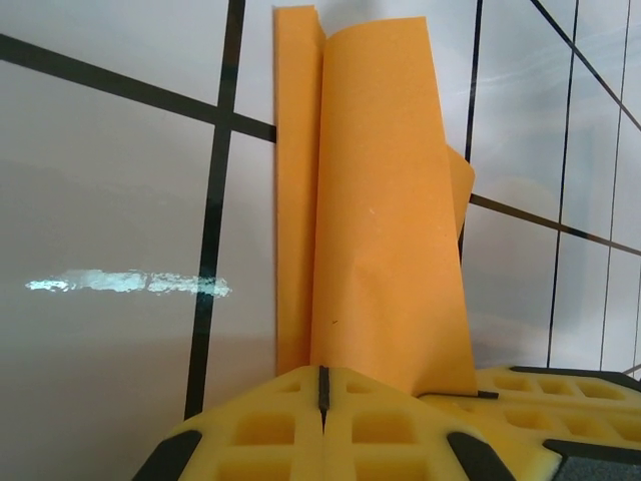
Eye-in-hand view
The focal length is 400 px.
From where this photo was taken, how far away is the spot at 569,350 in cm? Digits only.
23.3
The spot at 285,426 is how far from the camera in cm? Digits only.
7.2
What is the Euclidean distance between the spot at 621,291 and the spot at 481,290 in cm? Digits only.
22.3
is the spot at 210,424 behind the spot at 551,199 depth-wise
nope
Depth-wise, the spot at 621,291 or the spot at 429,24: which comes first?
spot at 429,24
Give me the direct distance from the spot at 285,426 to the spot at 210,424. (in cm) Digits only.
1.4
